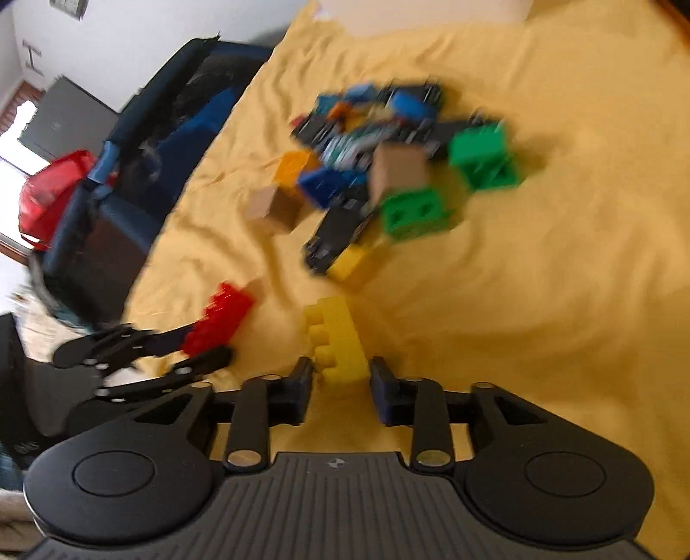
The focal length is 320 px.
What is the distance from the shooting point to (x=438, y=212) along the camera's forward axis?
0.171 meters

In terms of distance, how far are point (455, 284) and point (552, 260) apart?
5.4 centimetres

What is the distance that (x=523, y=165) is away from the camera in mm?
159

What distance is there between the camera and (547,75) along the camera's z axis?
0.168 meters

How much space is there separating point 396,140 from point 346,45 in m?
0.296

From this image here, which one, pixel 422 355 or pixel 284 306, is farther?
pixel 284 306

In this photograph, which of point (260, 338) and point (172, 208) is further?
point (172, 208)

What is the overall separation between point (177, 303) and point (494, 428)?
32.7 centimetres

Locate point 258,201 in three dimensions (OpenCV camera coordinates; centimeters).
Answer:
(-6.8, -7.2, 25.0)

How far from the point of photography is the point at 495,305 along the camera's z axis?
5.74 inches

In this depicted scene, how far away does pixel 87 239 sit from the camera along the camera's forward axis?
52.0 cm

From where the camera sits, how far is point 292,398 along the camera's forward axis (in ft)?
0.306

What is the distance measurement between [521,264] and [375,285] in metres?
0.085

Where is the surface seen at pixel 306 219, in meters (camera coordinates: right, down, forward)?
(-0.028, -0.056, 0.250)

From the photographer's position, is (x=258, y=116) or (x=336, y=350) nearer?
(x=336, y=350)

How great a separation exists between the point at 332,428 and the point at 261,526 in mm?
132

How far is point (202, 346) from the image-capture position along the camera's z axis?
0.770 feet

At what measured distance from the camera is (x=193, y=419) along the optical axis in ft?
0.221

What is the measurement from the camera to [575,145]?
141 millimetres

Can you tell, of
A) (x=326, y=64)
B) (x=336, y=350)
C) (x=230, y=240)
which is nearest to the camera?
(x=336, y=350)

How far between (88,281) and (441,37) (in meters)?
0.913

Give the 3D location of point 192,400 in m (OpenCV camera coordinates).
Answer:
(-0.041, 0.030, 0.078)

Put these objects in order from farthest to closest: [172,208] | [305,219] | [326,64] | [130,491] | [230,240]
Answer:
[172,208], [326,64], [230,240], [305,219], [130,491]
